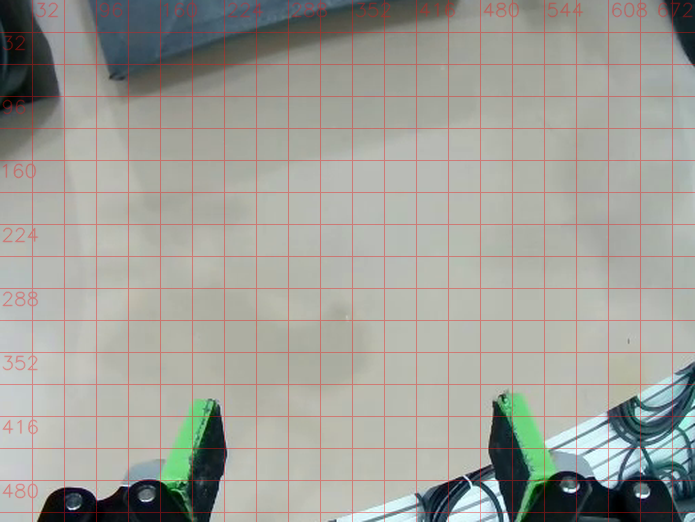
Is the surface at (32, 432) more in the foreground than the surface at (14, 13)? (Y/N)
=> N.
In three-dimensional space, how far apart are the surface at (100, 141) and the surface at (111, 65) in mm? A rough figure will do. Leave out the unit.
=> 71
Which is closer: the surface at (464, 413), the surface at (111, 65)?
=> surface at (111, 65)
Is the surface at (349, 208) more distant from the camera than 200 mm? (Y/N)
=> Y.
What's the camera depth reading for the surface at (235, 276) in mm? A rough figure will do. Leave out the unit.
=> 291
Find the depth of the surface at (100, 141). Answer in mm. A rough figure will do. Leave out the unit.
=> 268
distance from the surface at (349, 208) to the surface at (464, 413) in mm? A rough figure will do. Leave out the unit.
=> 161
